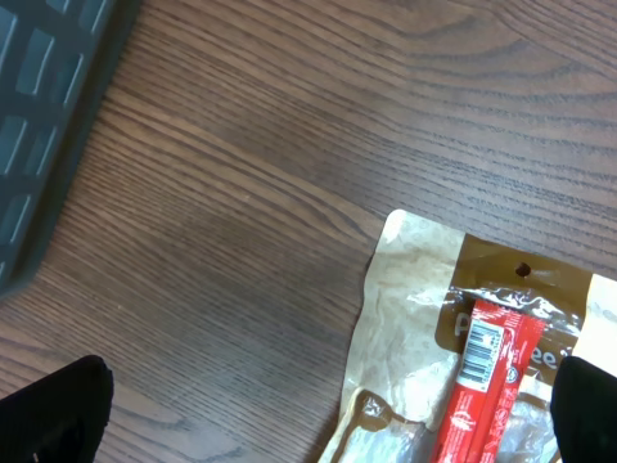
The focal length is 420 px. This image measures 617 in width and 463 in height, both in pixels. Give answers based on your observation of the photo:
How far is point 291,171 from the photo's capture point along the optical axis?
0.789 ft

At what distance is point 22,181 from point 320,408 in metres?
0.196

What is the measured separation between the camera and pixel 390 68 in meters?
0.231

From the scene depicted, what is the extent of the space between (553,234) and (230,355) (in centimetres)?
19.9

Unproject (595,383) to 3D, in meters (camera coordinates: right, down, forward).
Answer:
(0.053, 0.028, 0.074)

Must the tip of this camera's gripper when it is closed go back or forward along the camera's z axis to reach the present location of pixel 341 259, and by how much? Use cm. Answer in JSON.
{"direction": "forward", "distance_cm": 14.6}

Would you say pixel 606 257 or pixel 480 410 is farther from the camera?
pixel 606 257

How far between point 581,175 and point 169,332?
254 mm

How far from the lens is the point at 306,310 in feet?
0.803

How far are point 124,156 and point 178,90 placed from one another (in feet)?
0.165

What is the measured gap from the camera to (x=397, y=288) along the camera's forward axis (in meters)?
0.238

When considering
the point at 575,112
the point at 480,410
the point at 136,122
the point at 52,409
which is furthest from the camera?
the point at 136,122

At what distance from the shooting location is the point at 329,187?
0.784 feet

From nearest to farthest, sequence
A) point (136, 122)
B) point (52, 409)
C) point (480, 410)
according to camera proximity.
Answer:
point (52, 409) → point (480, 410) → point (136, 122)

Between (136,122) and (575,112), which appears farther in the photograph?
(136,122)

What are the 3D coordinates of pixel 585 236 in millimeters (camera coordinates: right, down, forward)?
(155, 3, 225)

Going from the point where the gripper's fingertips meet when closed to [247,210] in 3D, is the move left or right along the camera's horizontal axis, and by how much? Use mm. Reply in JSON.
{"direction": "left", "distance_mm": 38}

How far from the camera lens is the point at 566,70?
0.221 metres

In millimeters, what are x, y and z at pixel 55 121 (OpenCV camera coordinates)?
(-119, -52, 201)

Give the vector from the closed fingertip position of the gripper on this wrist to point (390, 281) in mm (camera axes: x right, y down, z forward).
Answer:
(44, -6, 143)

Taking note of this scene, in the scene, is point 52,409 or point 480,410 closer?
point 52,409

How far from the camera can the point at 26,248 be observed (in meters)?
0.227

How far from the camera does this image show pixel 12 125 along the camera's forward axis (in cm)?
17.4

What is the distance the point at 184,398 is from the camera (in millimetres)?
256

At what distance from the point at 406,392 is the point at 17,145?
9.07 inches

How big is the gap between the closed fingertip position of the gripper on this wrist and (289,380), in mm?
163

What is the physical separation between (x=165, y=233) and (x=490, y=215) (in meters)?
0.188
